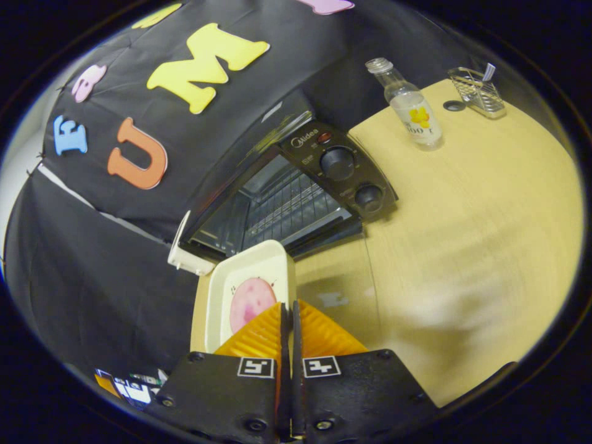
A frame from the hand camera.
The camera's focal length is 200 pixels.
Looking at this photo, what's the depth of the white tray at (245, 273)?
=> approximately 8.7 inches
Can you estimate how far the white tray at (245, 273) is from pixel (243, 367)?
=> approximately 6.6 inches
What depth does the camera see pixel (155, 317) at?
=> approximately 31.7 inches
